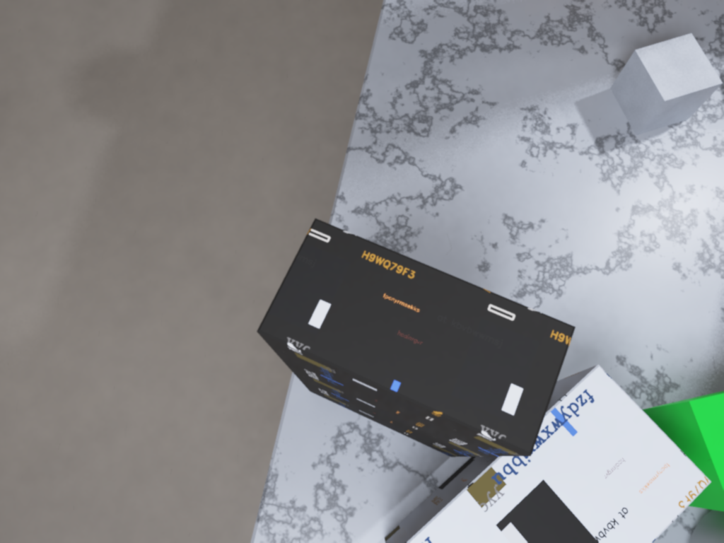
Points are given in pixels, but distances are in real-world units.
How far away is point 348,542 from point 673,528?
0.564 ft

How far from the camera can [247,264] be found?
1084 mm

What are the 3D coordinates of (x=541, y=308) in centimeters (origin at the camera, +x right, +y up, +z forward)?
(10.6, -2.2, 34.1)

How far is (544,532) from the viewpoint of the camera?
0.239m

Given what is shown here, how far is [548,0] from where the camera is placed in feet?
1.348

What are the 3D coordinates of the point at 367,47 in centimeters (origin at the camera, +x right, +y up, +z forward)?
(1.1, 48.0, 123.2)

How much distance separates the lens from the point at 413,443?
318 mm

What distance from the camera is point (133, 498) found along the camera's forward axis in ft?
3.143

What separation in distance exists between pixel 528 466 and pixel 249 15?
1245 millimetres

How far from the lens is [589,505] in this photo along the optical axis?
24.2 cm

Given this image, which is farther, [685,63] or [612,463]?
[685,63]

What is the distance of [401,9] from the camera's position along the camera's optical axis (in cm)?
41.0

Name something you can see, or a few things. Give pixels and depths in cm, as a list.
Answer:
- cube (664, 83): 34.3 cm

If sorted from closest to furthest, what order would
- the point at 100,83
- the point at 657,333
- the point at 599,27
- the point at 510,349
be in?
the point at 510,349 → the point at 657,333 → the point at 599,27 → the point at 100,83

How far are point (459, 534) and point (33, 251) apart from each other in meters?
1.096

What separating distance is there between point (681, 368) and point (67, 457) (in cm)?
98.0

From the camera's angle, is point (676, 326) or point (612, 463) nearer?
point (612, 463)

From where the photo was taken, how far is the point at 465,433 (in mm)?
179
